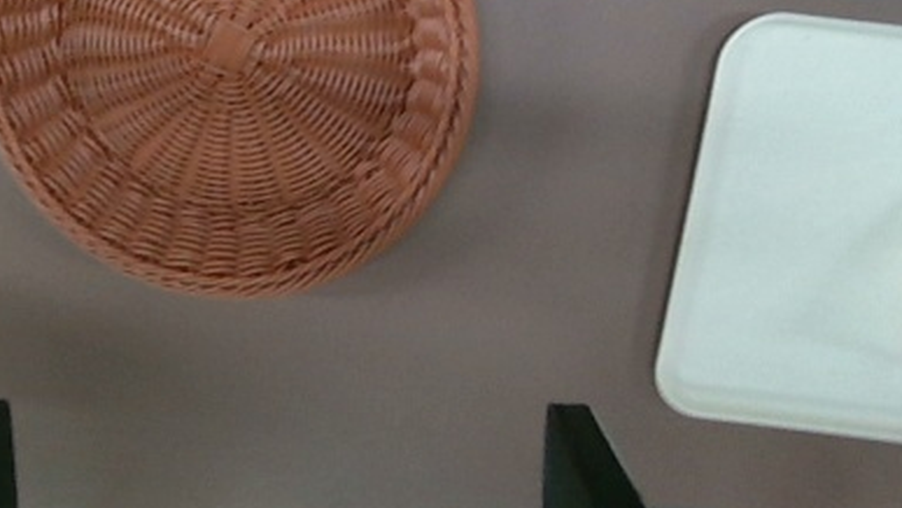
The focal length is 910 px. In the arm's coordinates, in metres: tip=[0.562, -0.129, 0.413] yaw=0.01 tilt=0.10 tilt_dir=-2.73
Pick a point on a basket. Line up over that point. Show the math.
Basket: pixel (227, 40)
Where the gripper would land: (386, 81)
Gap right in the image: about -0.098 m
Gap up in the image: about 0.024 m
Image right, in the arm's axes = (cos(yaw), sin(yaw)) = (cos(0.01), sin(0.01)) = (1.000, 0.010)
Image up, in the arm's axes = (-sin(yaw), cos(yaw)) = (-0.010, 1.000)
Move = gap right * image right + gap up * image up = -0.098 * (1.000, 0.010) + 0.024 * (-0.010, 1.000) = (-0.098, 0.023) m
Target = tip + move = (0.562, -0.129) + (-0.098, 0.023) = (0.464, -0.106) m
Length of the move = sqrt((-0.098)^2 + 0.023^2) = 0.101 m
Lined up before moving (within 0.02 m)? 0.101 >= 0.02, so no
